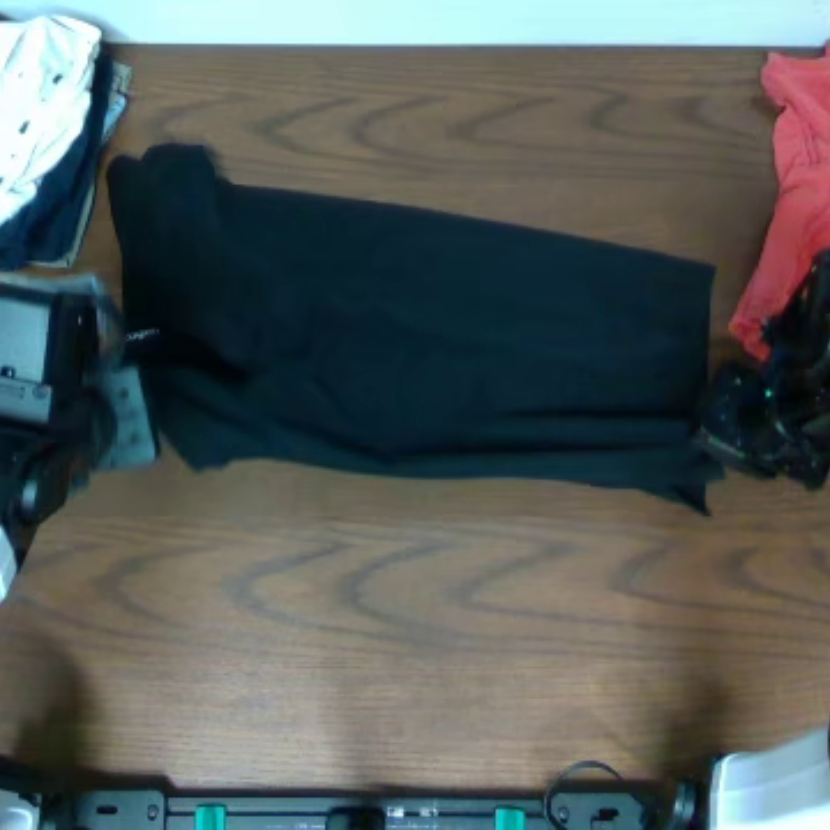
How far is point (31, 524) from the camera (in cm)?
54.3
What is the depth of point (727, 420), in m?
0.777
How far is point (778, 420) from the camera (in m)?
0.730
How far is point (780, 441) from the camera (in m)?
0.742
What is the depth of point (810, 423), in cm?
70.1
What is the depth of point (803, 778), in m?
0.572
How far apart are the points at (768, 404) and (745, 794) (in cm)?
26.4
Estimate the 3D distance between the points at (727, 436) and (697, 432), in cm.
2.1
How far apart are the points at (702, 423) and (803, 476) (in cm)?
8.3
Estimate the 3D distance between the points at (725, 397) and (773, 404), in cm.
4.9
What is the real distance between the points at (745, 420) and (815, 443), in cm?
5.7
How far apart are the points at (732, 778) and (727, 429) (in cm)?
24.8
